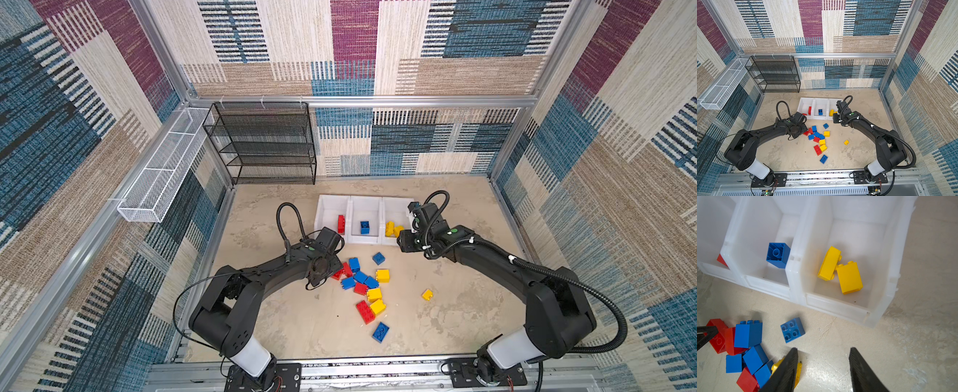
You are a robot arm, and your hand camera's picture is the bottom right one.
How far forward must the end effector still travel before its fingertips draw level with the blue lego at [777, 255]?
=> 14.0 centimetres
If the end effector should aim straight at the blue lego at [777, 255], what in-plane move is needed?
=> Left 7.9 centimetres; up 5.5 centimetres
